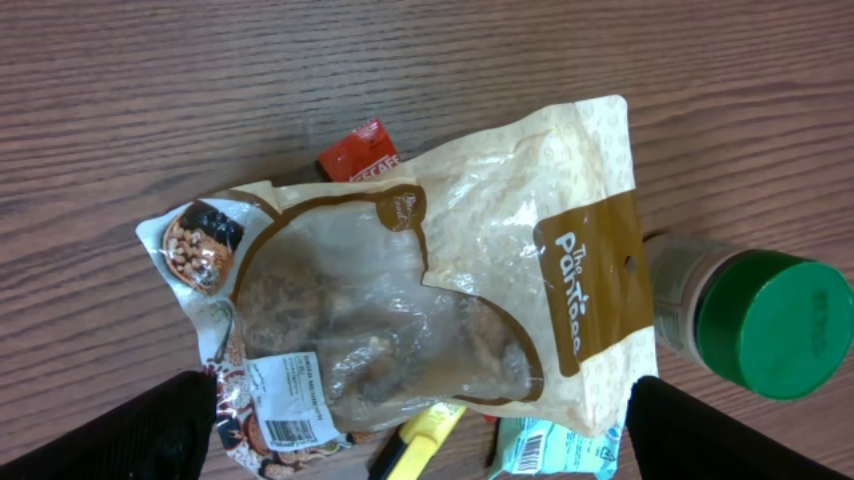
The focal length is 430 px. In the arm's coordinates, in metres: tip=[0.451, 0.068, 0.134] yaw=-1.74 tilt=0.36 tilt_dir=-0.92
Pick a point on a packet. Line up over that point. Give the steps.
Packet: pixel (416, 288)
Going straight down, the gripper lands at: (369, 282)
Gap right in the picture ≈ 0.020 m
Gap up in the picture ≈ -0.002 m
Picture right, in the arm's axes = (cos(yaw), sin(yaw)) = (cos(-1.74), sin(-1.74)) = (-0.168, -0.986)
Picture up, in the arm's axes = (-sin(yaw), cos(yaw)) = (0.986, -0.168)
Move = gap right × picture right + gap up × picture up = 0.020 × (-0.168, -0.986) + (-0.002) × (0.986, -0.168) = (-0.005, -0.019) m
New position = tip + move = (0.451, 0.068) + (-0.005, -0.019) = (0.446, 0.049) m
Distance to move = √((-0.005)² + (-0.019)²) = 0.01965 m
Lined up already (within 0.02 m)? 0.01965 < 0.02, so yes
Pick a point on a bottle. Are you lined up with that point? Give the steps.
Bottle: pixel (754, 306)
Going straight down, the gripper lands at: (369, 282)
Gap right in the picture ≈ 0.160 m
Gap up in the picture ≈ -0.008 m
Picture right, in the arm's axes = (cos(yaw), sin(yaw)) = (cos(-1.74), sin(-1.74)) = (-0.168, -0.986)
Picture up, in the arm's axes = (-sin(yaw), cos(yaw)) = (0.986, -0.168)
Move = gap right × picture right + gap up × picture up = 0.160 × (-0.168, -0.986) + (-0.008) × (0.986, -0.168) = (-0.035, -0.156) m
New position = tip + move = (0.451, 0.068) + (-0.035, -0.156) = (0.416, -0.088) m
Distance to move = √((-0.035)² + (-0.156)²) = 0.160 m
Lined up (within 0.02 m)? 0.160 ≥ 0.02, so no
